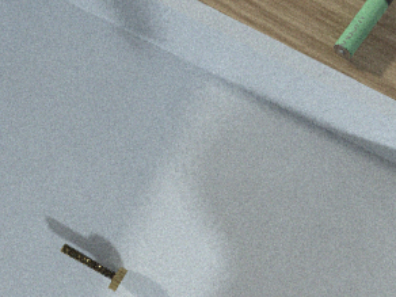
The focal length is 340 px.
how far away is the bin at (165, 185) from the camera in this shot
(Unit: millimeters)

It's roughly 174 mm from the lens.

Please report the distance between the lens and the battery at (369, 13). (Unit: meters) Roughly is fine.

Depth: 0.17 m.

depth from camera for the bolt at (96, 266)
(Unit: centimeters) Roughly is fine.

The depth is 17 cm.

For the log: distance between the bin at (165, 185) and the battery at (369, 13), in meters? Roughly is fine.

Around 0.13 m, point to point.

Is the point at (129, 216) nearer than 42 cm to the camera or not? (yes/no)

Yes.

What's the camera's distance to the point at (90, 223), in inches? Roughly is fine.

Looks like 7 in.

